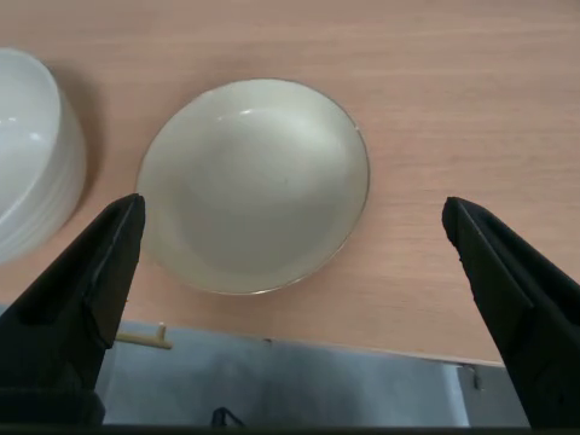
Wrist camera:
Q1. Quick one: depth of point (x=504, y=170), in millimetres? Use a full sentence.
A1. From the lens, point (x=504, y=170) is about 206 mm away.

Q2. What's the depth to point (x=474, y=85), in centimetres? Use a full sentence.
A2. The camera sees point (x=474, y=85) at a depth of 23 cm.

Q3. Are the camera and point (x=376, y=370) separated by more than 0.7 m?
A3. yes

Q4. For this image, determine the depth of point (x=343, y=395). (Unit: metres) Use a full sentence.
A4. The distance between the lens and point (x=343, y=395) is 0.89 m.

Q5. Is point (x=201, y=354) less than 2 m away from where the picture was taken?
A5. yes

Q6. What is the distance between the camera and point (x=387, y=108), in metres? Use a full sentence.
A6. Seen from the camera, point (x=387, y=108) lies at a depth of 0.23 m.

